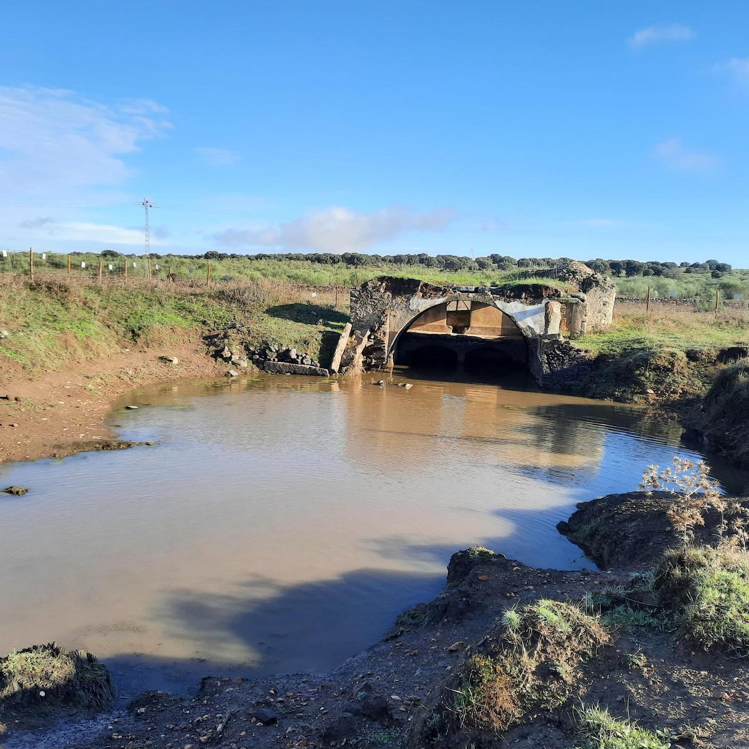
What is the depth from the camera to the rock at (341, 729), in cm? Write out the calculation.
Edge pixels: (323, 743), (354, 716)
Physical span across the line of sight ≈ 25.3 cm
Span in pixels = √((354 - 323)² + (743 - 716)²) = 41 px
Focal length ≈ 640 px
Depth = focal length · physical span / span in pixels = 640 · 25.3 / 41 = 394.9 cm
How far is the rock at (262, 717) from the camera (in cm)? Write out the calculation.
Edge pixels: (251, 715), (278, 718)
Physical span across the line of sight ≈ 18.2 cm
Span in pixels = √((278 - 251)² + (718 - 715)²) = 27 px
Depth = focal length · physical span / span in pixels = 640 · 18.2 / 27 = 431.4 cm
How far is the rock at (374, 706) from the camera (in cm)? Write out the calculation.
Edge pixels: (359, 709), (390, 709)
Physical span across the line of sight ≈ 20.5 cm
Span in pixels = 390 - 359 = 31 px
Depth = focal length · physical span / span in pixels = 640 · 20.5 / 31 = 423.2 cm
